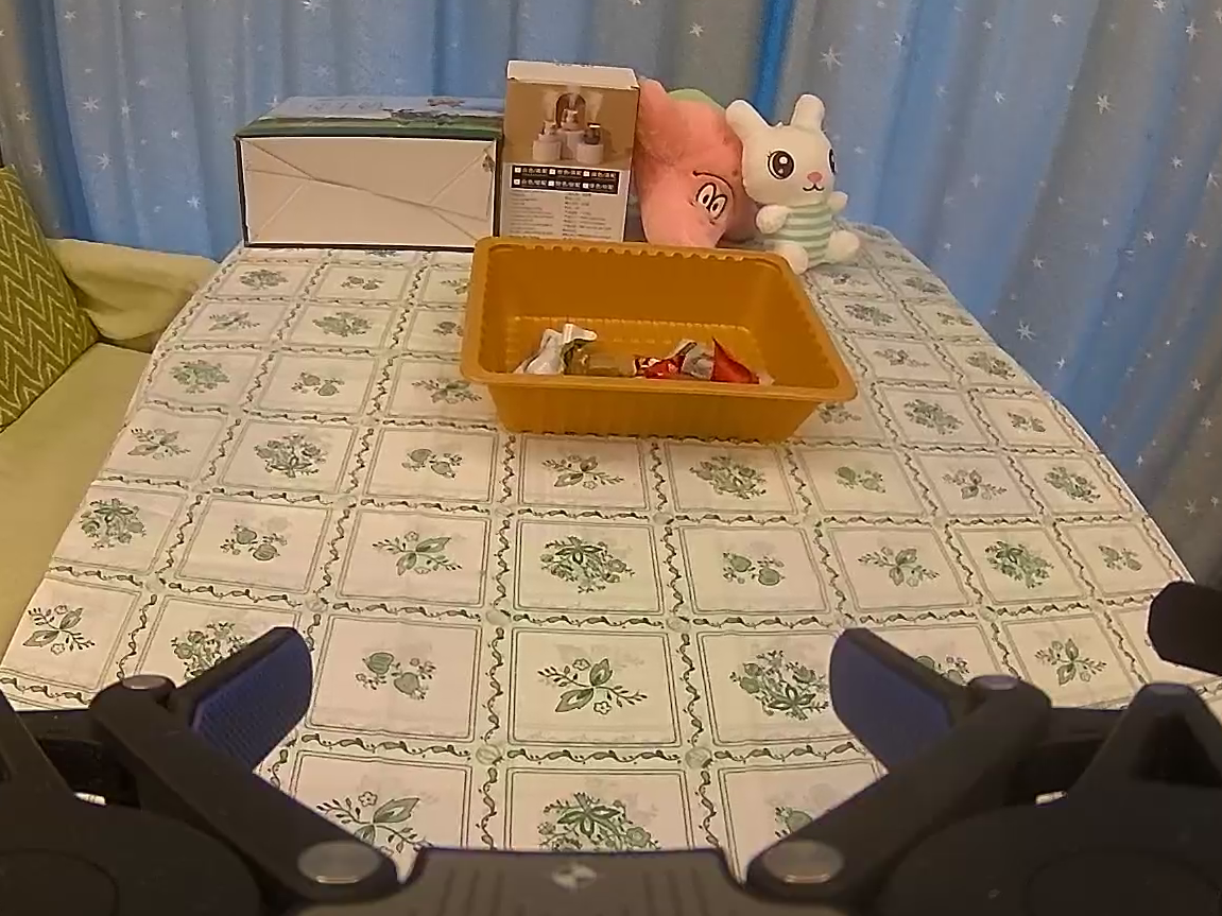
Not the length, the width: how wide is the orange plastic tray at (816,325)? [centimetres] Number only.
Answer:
27.7
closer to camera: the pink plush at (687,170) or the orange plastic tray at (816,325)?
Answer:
orange plastic tray
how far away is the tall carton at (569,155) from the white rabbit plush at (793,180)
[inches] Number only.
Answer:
9.1
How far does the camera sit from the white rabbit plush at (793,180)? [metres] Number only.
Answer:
0.767
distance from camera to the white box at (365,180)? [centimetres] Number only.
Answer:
75.8
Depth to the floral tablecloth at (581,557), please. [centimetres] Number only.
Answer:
47.5
